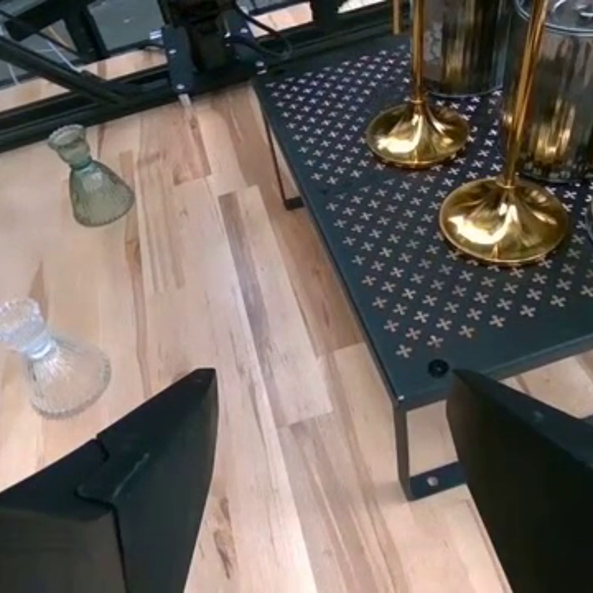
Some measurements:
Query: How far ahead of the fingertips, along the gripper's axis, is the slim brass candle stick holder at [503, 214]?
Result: 18.3 centimeters.
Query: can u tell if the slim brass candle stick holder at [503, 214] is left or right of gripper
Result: Right.
